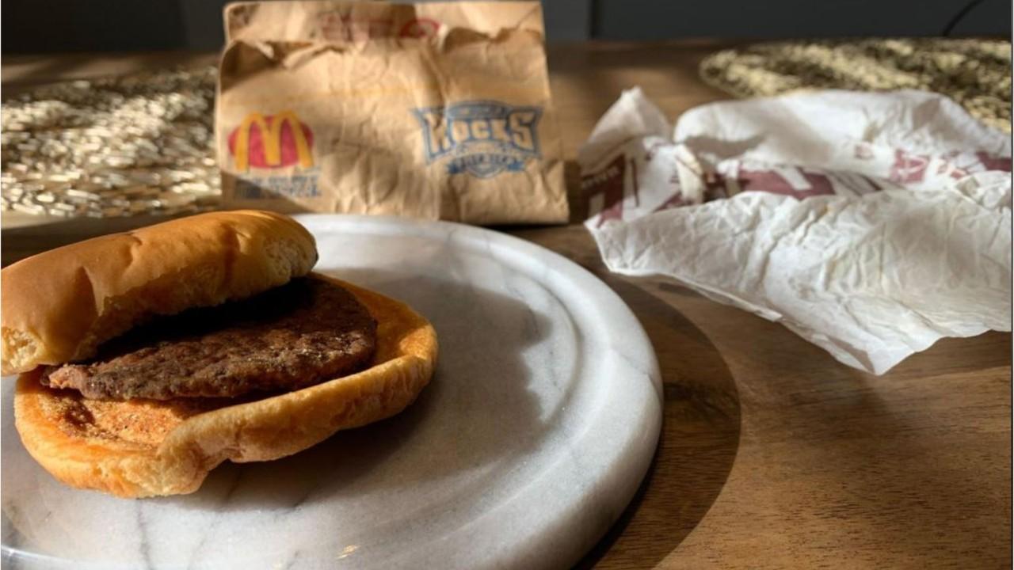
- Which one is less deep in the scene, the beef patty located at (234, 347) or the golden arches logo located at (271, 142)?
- That would be the beef patty.
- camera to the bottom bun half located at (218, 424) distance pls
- 23.2 centimeters from the camera.
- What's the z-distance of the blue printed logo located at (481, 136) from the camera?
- Roughly 39.6 centimeters from the viewpoint.
